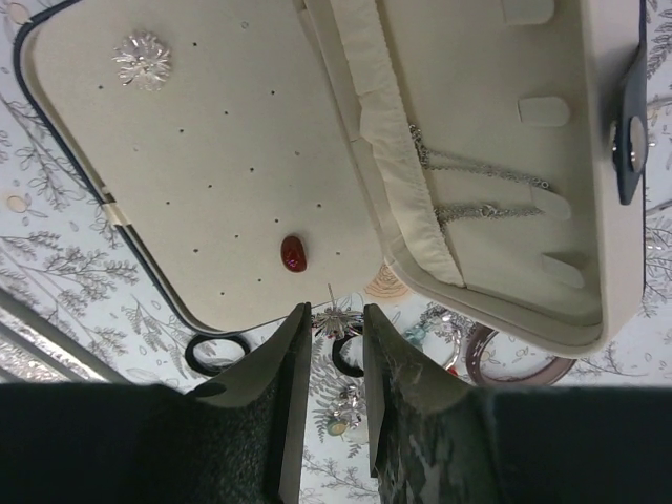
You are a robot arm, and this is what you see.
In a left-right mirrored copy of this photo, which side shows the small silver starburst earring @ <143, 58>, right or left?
Right.

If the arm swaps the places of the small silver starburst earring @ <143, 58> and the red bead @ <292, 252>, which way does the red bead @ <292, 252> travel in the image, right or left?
Left.

